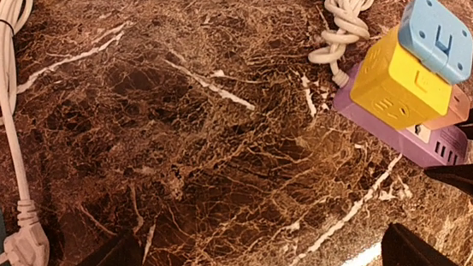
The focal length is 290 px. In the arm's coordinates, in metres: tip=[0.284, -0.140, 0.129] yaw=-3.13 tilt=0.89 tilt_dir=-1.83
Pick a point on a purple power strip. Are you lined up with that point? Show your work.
Purple power strip: at (445, 148)
Spot straight below the gripper: (212, 231)
Gap right in the picture ≈ 0.224 m
Gap up in the picture ≈ 0.060 m
Picture right, in the arm's axes = (cos(yaw), sin(yaw)) = (cos(-3.13), sin(-3.13)) = (-1.000, -0.012)
Picture up, in the arm's axes = (-sin(yaw), cos(yaw)) = (0.012, -1.000)
Move = gap right × picture right + gap up × picture up = 0.224 × (-1.000, -0.012) + 0.060 × (0.012, -1.000) = (-0.223, -0.063) m
New position = tip + move = (0.284, -0.140) + (-0.223, -0.063) = (0.061, -0.203) m
Distance to move = √((-0.223)² + (-0.063)²) = 0.232 m
Lined up (within 0.02 m)? 0.232 ≥ 0.02, so no
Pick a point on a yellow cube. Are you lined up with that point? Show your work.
Yellow cube: at (395, 88)
Spot straight below the gripper: (212, 231)
Gap right in the picture ≈ 0.117 m
Gap up in the picture ≈ 0.094 m
Picture right, in the arm's axes = (cos(yaw), sin(yaw)) = (cos(-3.13), sin(-3.13)) = (-1.000, -0.012)
Picture up, in the arm's axes = (-sin(yaw), cos(yaw)) = (0.012, -1.000)
Move = gap right × picture right + gap up × picture up = 0.117 × (-1.000, -0.012) + 0.094 × (0.012, -1.000) = (-0.116, -0.095) m
New position = tip + move = (0.284, -0.140) + (-0.116, -0.095) = (0.168, -0.235) m
Distance to move = √((-0.116)² + (-0.095)²) = 0.150 m
Lined up (within 0.02 m)? 0.150 ≥ 0.02, so no
